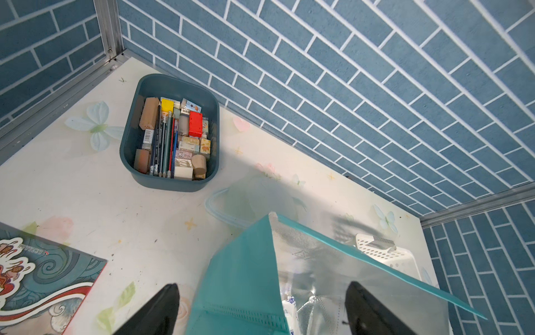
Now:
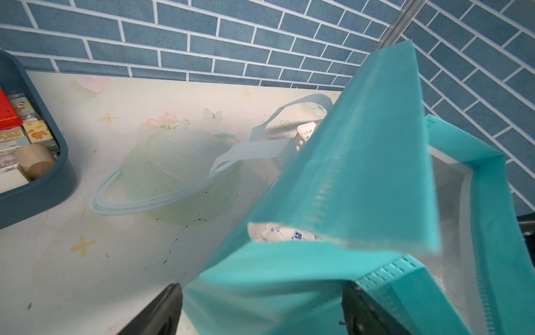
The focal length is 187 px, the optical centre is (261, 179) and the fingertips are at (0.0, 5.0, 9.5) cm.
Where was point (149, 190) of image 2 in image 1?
[236, 212]
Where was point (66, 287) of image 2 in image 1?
[172, 243]
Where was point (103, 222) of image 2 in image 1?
[205, 216]
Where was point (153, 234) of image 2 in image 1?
[225, 243]
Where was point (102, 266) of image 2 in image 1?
[192, 244]
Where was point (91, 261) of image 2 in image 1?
[189, 236]
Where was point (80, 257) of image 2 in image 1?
[186, 230]
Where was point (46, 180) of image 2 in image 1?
[201, 182]
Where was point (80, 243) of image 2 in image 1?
[189, 221]
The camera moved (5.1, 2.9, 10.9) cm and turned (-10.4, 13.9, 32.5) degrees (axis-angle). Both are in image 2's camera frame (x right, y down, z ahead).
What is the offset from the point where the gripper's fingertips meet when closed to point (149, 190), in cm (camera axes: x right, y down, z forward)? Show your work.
In image 1: (236, 212)
Lens distortion: small
Without the rotation = (236, 212) rotated by (10.4, -13.9, -32.5) degrees = (204, 201)
Parallax in x = 204 - 149 = 55 px
Pixels from centre = 204 - 261 = -57 px
Depth = (focal length · move right - pixels from centre · move ahead) / parallax = (187 · 5.1 - (-57) · 10.9) / 55 = (953.7 - (-621.3)) / 55 = 1575 / 55 = 28.6 cm
Right of the camera = (x - centre x) · depth / focal length = (149 - 261) · 28.6 / 187 = -17.1 cm
Down from the camera = (y - centre y) · depth / focal length = (190 - 179) · 28.6 / 187 = 1.7 cm
Offset = (right, down, depth) - fingertips = (-17.1, 1.7, 28.6) - (0.0, 5.0, 9.5) = (-17.1, -3.3, 19.1) cm
Between the fingers? no
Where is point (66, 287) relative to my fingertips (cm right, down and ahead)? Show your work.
In image 1: (172, 243)
Lens distortion: small
Without the rotation = (172, 243) rotated by (10.4, -13.9, -32.5) degrees = (165, 266)
Parallax in x = 165 - 66 = 99 px
Pixels from centre = 165 - 261 = -96 px
Depth = (focal length · move right - pixels from centre · move ahead) / parallax = (187 · 5.1 - (-96) · 10.9) / 99 = (953.7 - (-1046.4)) / 99 = 2000.1 / 99 = 20.2 cm
Right of the camera ≈ -21.2 cm
Down from the camera ≈ 10.9 cm
Offset = (right, down, depth) - fingertips = (-21.2, 10.9, 20.2) - (0.0, 5.0, 9.5) = (-21.2, 5.9, 10.7) cm
Between the fingers? no
